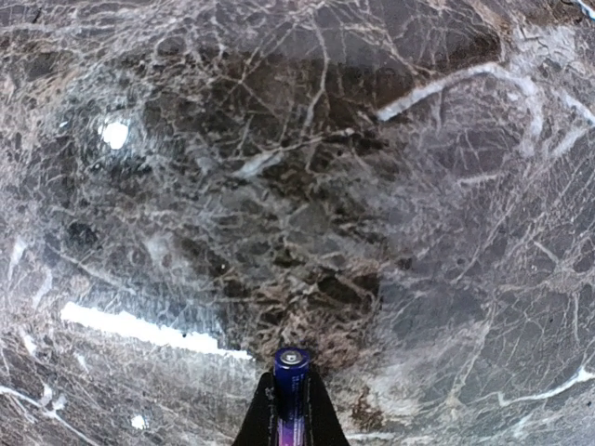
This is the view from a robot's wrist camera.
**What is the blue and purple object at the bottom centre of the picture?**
A cylindrical battery

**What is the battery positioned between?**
The battery is between the black fingers of the gripper.

**I need to know if pixel <279, 70> is closer than 3 cm to the camera. Write 1 for yes and 0 for no.**
0

**please estimate depth for the bluish-purple battery near <290, 395>
I need it in centimeters. Number only.**
8.6

**In three-dimensional space, how far apart are pixel <533, 97> and pixel <94, 424>, in centimeters? Number only.**
21.8

**Pixel <94, 424> is how far from the camera, in centimeters? Number only.**
11.1

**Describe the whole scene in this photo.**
A camera looks at a glossy, dark grey and brown marble-like surface crossed by pale veins. Bright white reflections show on the left side. At the bottom, black gripper fingers hold a dark blue and purple battery.

